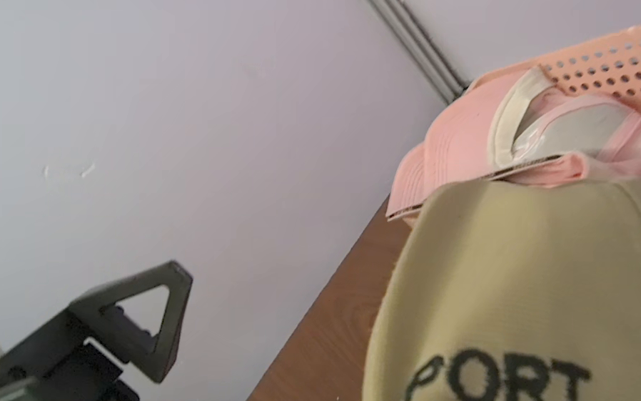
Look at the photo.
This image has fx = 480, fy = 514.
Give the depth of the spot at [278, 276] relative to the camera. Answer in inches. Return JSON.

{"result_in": 29}

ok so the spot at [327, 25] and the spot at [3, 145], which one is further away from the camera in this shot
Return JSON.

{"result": "spot at [327, 25]"}

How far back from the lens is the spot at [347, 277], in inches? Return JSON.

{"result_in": 28}

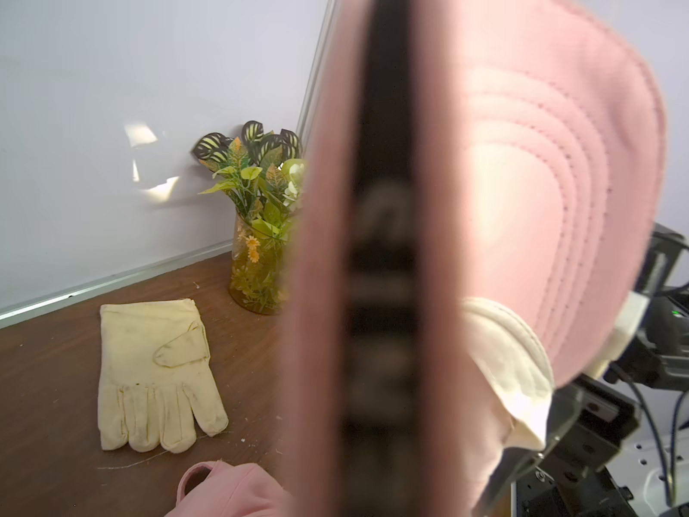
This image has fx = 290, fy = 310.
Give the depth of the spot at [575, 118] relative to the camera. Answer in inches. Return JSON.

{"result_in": 3}

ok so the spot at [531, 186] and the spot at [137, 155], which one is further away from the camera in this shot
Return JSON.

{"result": "spot at [137, 155]"}

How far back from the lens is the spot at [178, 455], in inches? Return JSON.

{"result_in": 13}

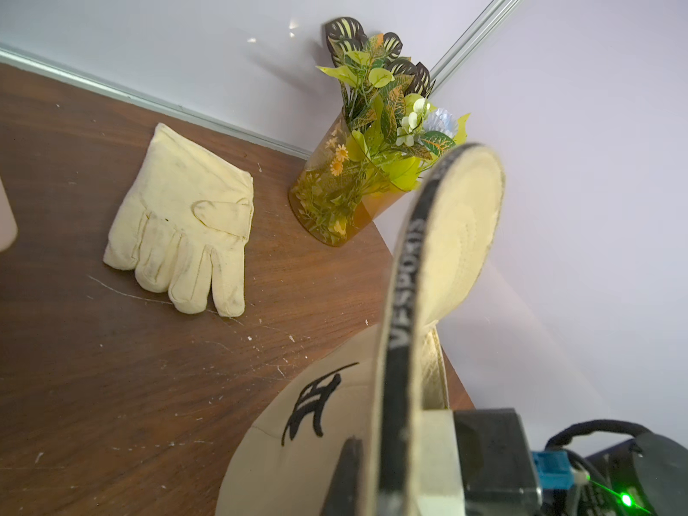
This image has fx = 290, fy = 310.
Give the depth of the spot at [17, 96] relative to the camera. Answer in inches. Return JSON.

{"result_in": 13}

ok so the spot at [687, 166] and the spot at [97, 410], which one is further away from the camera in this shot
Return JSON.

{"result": "spot at [687, 166]"}

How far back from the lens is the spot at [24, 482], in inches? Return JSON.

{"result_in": 7}

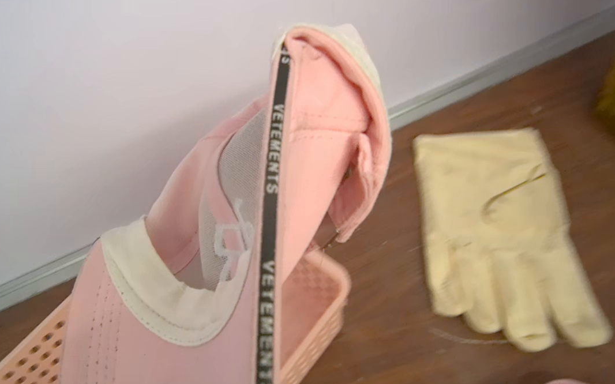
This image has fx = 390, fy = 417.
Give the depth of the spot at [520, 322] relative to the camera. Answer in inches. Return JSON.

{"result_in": 15}

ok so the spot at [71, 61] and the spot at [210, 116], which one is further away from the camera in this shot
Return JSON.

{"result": "spot at [210, 116]"}

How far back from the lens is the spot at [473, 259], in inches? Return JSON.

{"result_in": 16}

